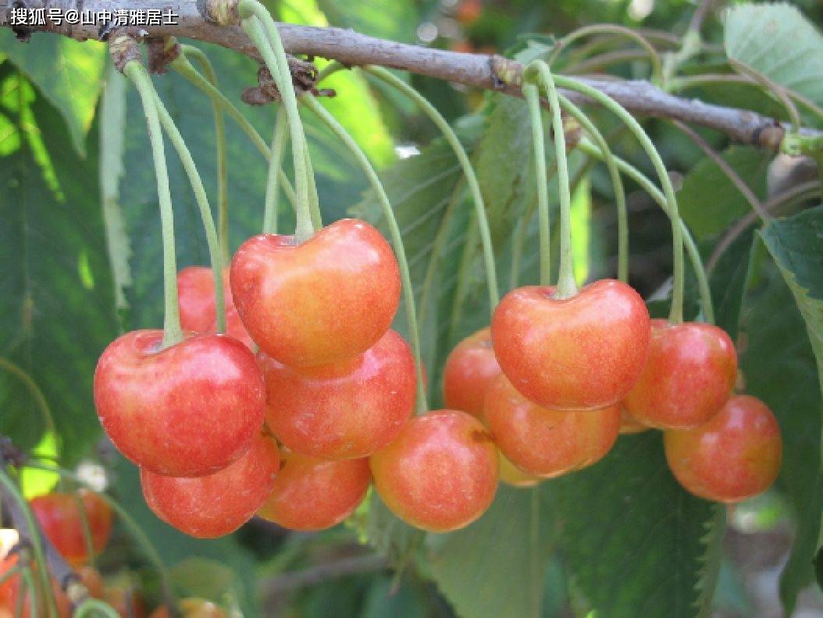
To fit around the cherry at (180, 401), the fingers should spread 1 inch.
The true length of the cherry stem at (392, 229), not its pixel size, is 2 inches.
Taking its longest dimension, the cluster of cherries at (366, 397) measures about 4 inches.
Measured in 3D, the distance from the cherry at (180, 401) to the cluster of cherries at (366, 397) is 1 inch.
